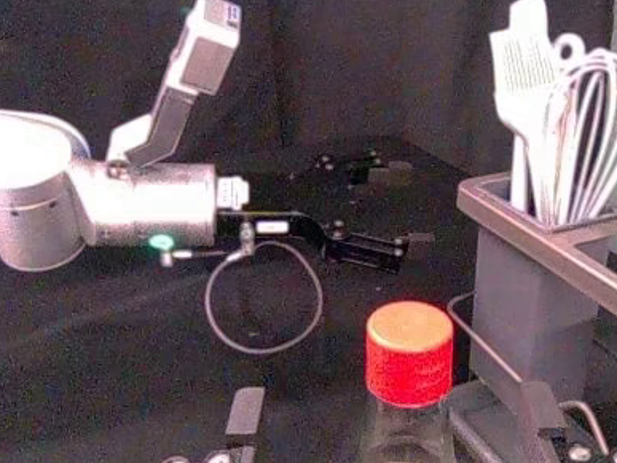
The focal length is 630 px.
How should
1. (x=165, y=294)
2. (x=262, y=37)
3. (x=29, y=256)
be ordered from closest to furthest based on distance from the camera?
(x=29, y=256) < (x=165, y=294) < (x=262, y=37)

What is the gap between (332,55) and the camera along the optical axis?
85.9 cm

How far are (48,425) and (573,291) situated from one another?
1.102ft

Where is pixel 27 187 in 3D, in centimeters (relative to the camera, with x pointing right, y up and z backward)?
(-16.9, 2.7, -38.9)

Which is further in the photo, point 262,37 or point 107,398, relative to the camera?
point 262,37

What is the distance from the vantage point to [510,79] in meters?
0.303

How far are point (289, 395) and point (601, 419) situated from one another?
203 millimetres

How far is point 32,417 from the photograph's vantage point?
437 mm

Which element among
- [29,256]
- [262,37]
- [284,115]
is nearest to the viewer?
[29,256]

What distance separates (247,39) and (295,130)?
0.500 ft

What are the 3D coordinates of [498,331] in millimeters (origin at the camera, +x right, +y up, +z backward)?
(106, -55, -349)

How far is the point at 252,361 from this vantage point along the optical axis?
0.469 meters

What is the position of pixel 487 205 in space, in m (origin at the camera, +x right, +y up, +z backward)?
(0.094, 0.014, -0.324)

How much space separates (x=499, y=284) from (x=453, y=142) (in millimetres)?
652

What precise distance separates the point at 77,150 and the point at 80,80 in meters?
0.409

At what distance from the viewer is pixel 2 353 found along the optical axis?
0.498 metres

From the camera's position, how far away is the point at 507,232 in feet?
1.012

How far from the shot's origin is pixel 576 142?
0.308 m

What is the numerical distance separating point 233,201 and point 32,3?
48.9cm

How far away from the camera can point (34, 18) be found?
2.471 ft

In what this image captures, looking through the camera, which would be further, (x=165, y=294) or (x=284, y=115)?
(x=284, y=115)

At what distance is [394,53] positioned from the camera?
2.892 ft

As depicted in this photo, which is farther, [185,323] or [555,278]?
[185,323]
